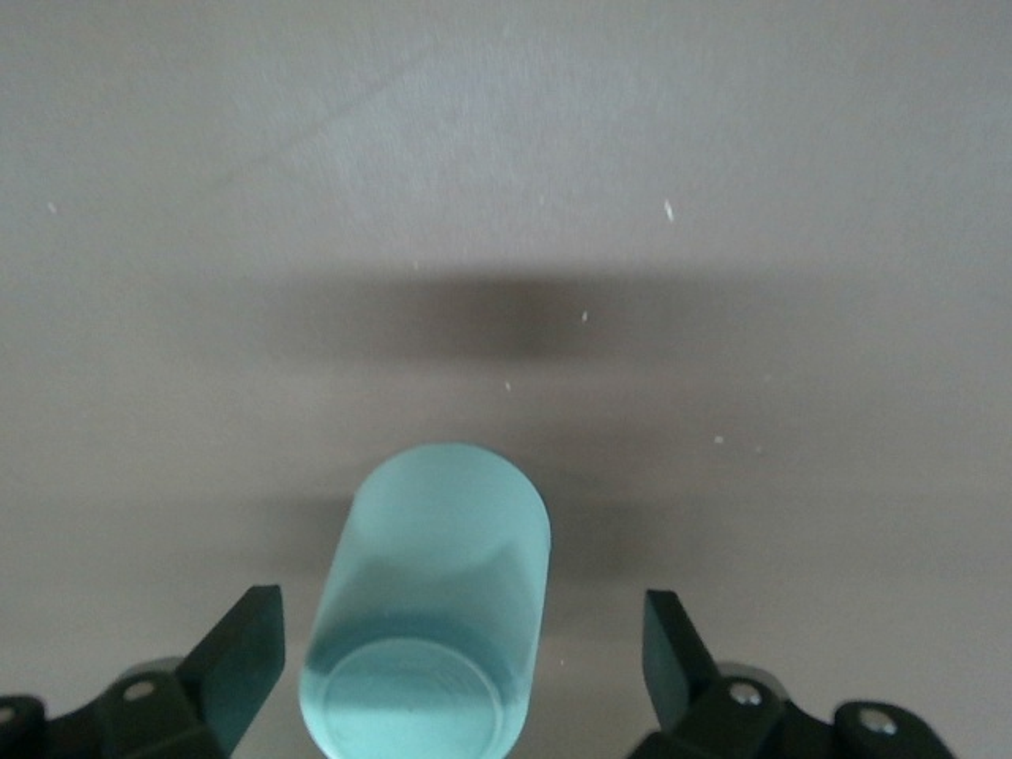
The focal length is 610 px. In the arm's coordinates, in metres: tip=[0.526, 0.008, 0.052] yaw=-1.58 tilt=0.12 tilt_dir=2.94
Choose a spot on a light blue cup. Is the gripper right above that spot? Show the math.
Light blue cup: at (427, 628)
Spot straight below the gripper: (469, 604)
Gap right in the picture ≈ -0.007 m
Gap up in the picture ≈ 0.012 m (measured in the arm's xy plane; from this camera angle, the point appears below the landing spot)
Picture right, in the arm's axes = (cos(yaw), sin(yaw)) = (cos(-1.58), sin(-1.58)) = (-0.009, -1.000)
Picture up, in the arm's axes = (-sin(yaw), cos(yaw)) = (1.000, -0.009)
Move = gap right × picture right + gap up × picture up = -0.007 × (-0.009, -1.000) + 0.012 × (1.000, -0.009) = (0.012, 0.007) m
New position = tip + move = (0.526, 0.008) + (0.012, 0.007) = (0.538, 0.015) m
Length of the move = √(0.012² + 0.007²) = 0.014 m
Lined up (within 0.02 m)? 0.014 < 0.02, so yes
